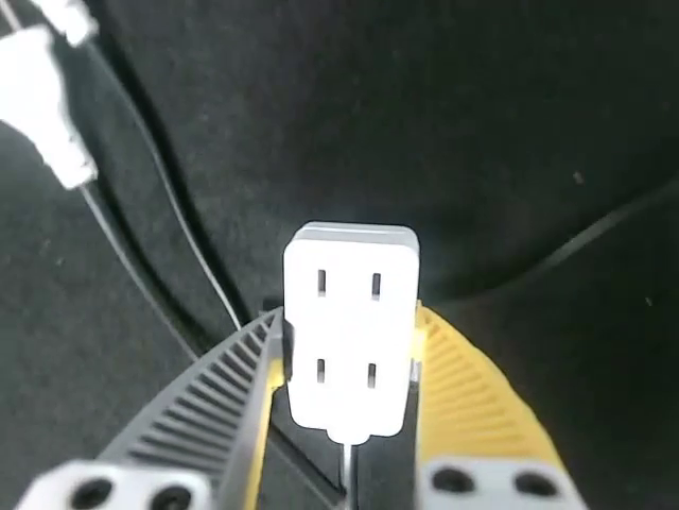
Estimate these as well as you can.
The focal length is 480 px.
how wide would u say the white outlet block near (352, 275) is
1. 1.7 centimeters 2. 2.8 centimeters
2
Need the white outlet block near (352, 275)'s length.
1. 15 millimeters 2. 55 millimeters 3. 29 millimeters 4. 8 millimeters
2
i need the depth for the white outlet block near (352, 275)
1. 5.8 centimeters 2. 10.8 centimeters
2
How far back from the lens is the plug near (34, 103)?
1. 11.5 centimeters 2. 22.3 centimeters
1
